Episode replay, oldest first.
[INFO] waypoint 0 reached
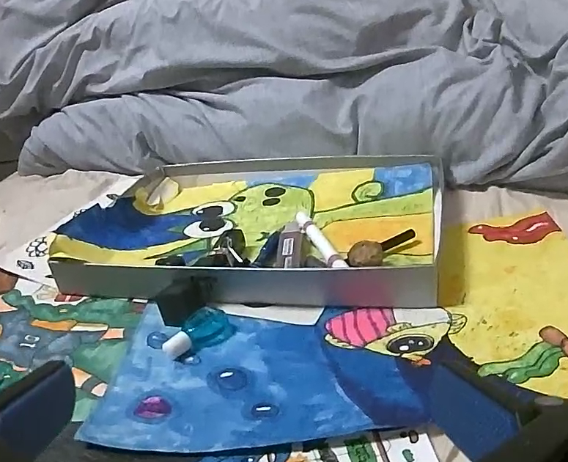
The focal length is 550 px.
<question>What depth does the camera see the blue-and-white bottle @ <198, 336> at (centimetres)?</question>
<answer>39.1</answer>
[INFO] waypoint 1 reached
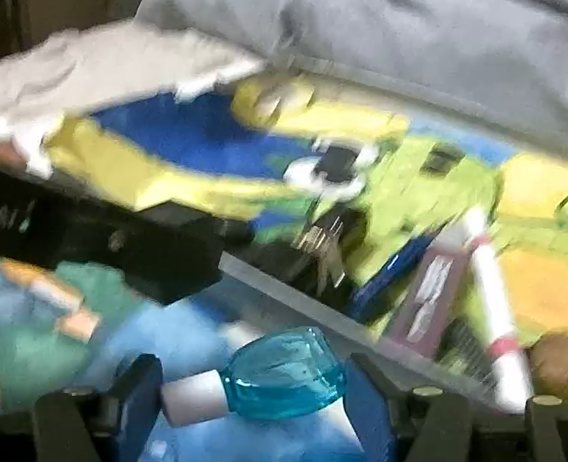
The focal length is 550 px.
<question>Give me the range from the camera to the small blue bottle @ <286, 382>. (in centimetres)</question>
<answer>12.8</answer>
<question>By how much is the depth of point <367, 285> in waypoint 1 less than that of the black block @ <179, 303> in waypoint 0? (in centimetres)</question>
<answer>16.1</answer>
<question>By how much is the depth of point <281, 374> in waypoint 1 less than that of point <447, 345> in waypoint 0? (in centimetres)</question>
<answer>20.8</answer>
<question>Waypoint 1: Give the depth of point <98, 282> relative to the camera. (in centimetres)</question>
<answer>26.1</answer>
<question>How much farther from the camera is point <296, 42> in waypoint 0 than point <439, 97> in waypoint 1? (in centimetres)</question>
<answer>25.2</answer>
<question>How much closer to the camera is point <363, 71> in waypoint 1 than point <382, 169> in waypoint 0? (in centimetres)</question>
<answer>14.8</answer>
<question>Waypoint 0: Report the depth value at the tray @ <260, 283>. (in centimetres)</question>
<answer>41.3</answer>
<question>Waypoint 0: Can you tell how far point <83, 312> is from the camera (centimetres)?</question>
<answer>45.5</answer>
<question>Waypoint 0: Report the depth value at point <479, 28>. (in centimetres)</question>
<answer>62.4</answer>
